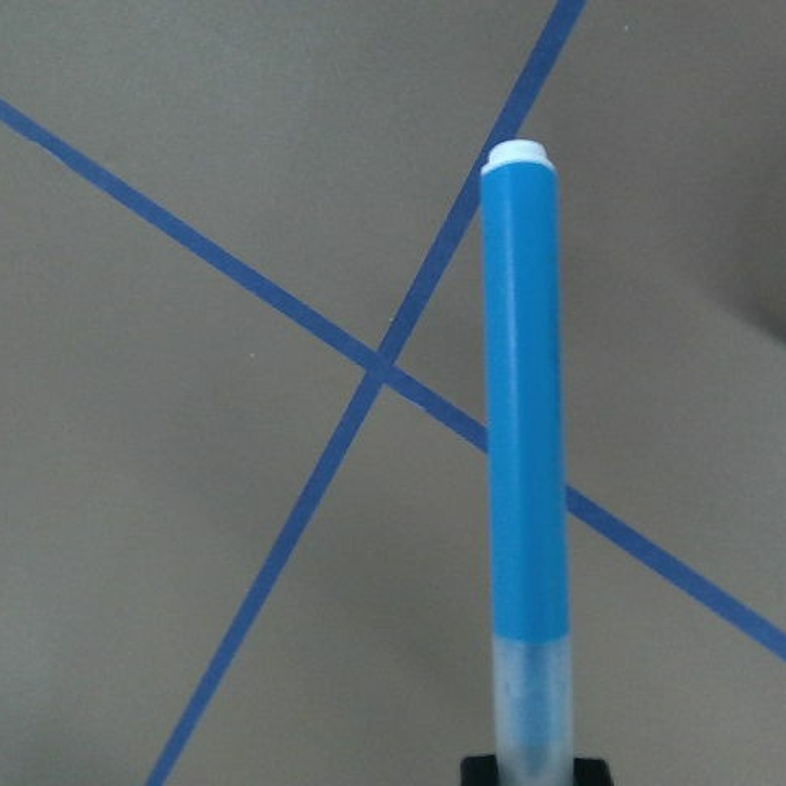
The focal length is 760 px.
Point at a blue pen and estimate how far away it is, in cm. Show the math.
Pixel: (526, 442)
Opposite edges: (489, 464), (564, 462)
Apparent size = √((564 − 489)² + (464 − 462)²) = 75 px
True size ≈ 1.5 cm
Distance = focal length × true size ÷ apparent size = 760 × 1.5 ÷ 75 = 15.2 cm
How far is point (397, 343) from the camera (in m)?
0.340
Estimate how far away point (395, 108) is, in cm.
31.9
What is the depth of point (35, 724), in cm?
47.1
